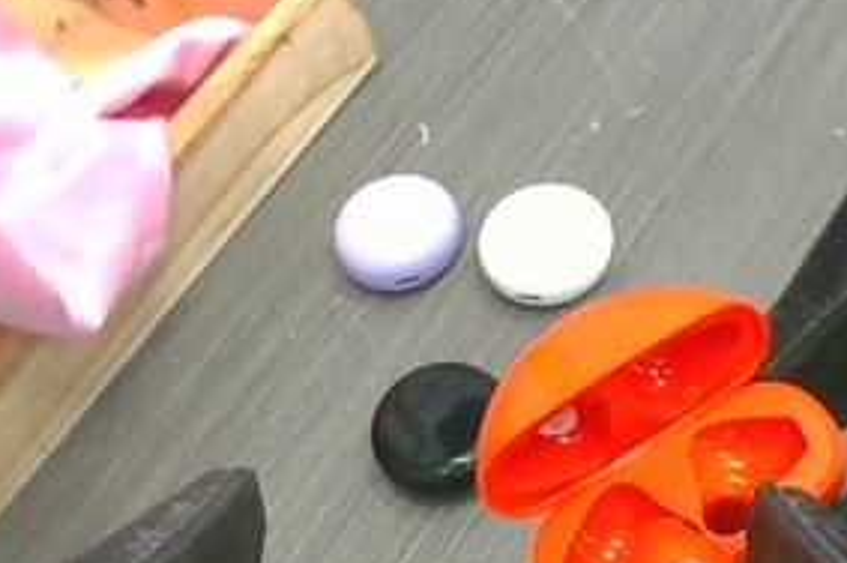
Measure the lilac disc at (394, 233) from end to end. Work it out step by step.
Real size ~ 4.7 cm
Edges: (336, 233), (462, 233)
Apparent size = 462 - 336 = 126 px
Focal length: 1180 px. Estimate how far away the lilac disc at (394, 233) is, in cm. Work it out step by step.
Distance = focal length * real size / apparent size = 1180 * 4.7 / 126 = 44.0 cm
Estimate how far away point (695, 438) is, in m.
0.169
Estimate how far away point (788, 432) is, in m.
0.167
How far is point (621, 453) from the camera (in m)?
0.168
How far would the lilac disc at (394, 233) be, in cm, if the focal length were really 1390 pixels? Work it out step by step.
Distance = focal length * real size / apparent size = 1390 * 4.7 / 126 = 51.8 cm
